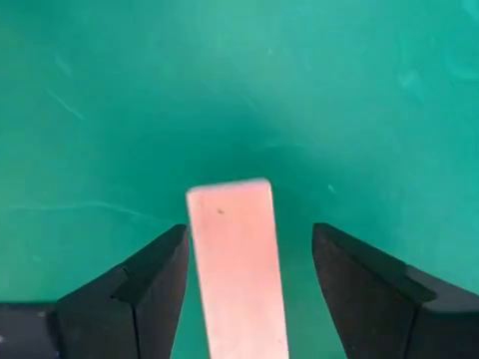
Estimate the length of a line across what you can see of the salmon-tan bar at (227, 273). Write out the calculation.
Physical span ≈ 2.7 cm
Endpoints: (198, 276), (280, 268)
Span in the image = √((280 − 198)² + (276 − 268)²) = 82 px
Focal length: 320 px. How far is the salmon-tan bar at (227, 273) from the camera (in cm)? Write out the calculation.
Distance from the camera = focal length × physical span / span in the image = 320 × 2.7 / 82 = 10.5 cm
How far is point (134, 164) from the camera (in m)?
0.122
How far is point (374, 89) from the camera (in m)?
0.112
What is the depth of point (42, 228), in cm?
12.8
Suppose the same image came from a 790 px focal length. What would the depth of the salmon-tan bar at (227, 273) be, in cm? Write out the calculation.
Distance from the camera = focal length × physical span / span in the image = 790 × 2.7 / 82 = 26.0 cm
